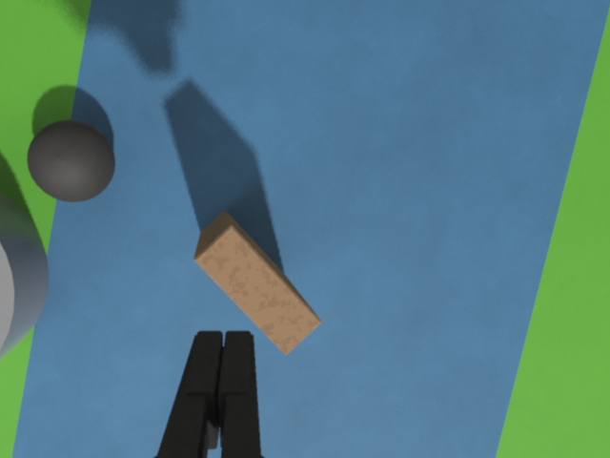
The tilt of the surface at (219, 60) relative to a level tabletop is 0 degrees.
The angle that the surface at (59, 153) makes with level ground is 8 degrees.
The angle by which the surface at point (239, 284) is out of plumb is 90 degrees.
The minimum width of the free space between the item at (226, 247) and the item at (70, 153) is 0.06 meters.
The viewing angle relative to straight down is 12 degrees.
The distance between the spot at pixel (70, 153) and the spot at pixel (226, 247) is 0.10 meters.
